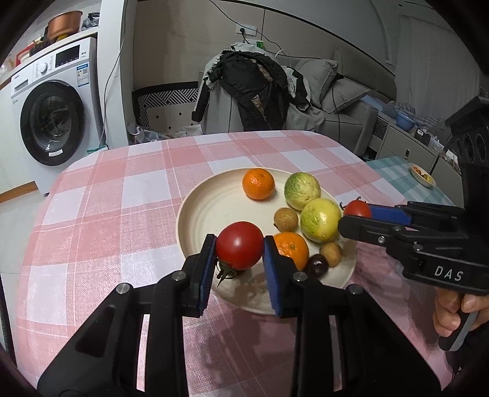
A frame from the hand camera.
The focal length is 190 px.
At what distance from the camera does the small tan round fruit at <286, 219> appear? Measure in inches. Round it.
8 inches.
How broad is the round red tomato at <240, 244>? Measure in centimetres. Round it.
3 centimetres.
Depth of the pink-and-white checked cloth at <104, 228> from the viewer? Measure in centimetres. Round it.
19 centimetres.
